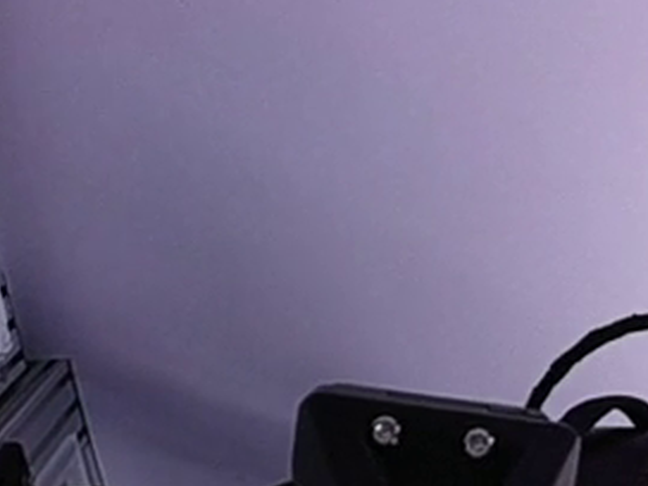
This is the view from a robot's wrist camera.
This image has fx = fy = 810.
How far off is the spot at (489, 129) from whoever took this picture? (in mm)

583

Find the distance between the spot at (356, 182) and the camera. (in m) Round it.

0.61

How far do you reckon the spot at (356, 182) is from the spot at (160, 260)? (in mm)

175

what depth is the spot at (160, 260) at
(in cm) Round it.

66

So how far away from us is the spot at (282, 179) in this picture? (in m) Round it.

0.62

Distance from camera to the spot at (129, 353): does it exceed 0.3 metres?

Yep

